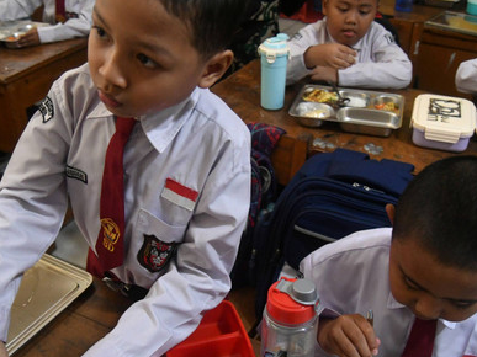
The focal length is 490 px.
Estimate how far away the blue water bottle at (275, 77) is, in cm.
186.0
